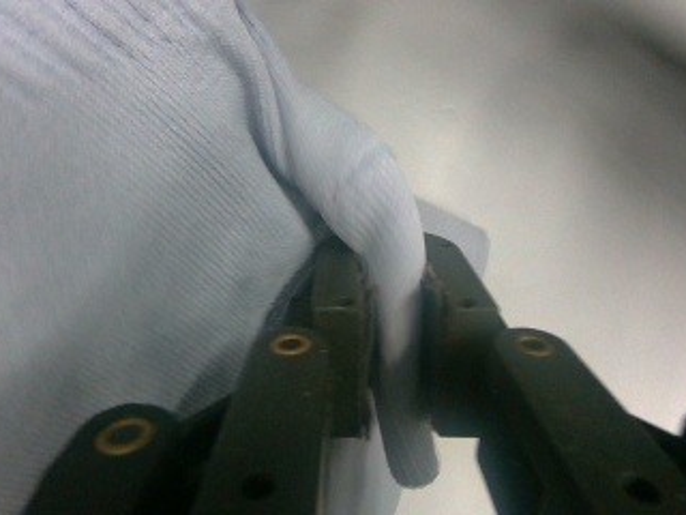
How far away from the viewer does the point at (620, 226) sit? 17.5 cm.
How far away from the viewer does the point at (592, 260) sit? 16.8 cm.
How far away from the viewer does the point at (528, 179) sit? 17.2 cm.
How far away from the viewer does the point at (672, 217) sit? 18.2 cm.
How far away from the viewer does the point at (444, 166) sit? 16.6 cm.
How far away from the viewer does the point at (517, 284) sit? 15.9 cm.
